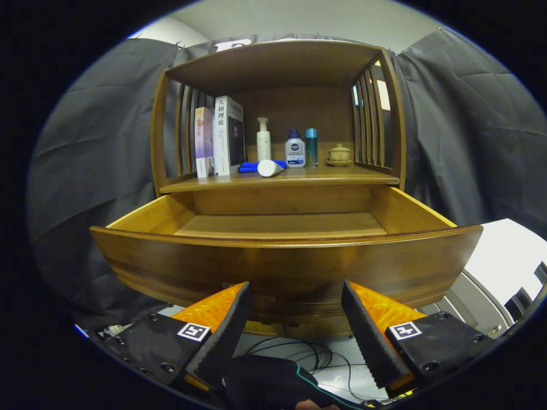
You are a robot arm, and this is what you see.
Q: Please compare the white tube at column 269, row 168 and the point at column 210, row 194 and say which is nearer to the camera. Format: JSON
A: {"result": "white tube at column 269, row 168"}
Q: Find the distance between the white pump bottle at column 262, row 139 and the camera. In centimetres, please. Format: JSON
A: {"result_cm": 55.3}
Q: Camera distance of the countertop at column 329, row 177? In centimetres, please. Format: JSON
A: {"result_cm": 33.5}
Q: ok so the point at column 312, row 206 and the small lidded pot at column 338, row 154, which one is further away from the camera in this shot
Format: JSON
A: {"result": "small lidded pot at column 338, row 154"}
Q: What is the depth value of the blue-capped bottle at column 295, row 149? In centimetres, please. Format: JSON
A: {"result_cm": 54.0}
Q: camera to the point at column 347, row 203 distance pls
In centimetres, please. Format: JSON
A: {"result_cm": 43.1}
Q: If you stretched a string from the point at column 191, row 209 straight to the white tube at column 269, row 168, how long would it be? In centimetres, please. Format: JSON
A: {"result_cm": 27.2}
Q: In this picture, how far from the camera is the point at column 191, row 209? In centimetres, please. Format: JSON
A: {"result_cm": 48.7}
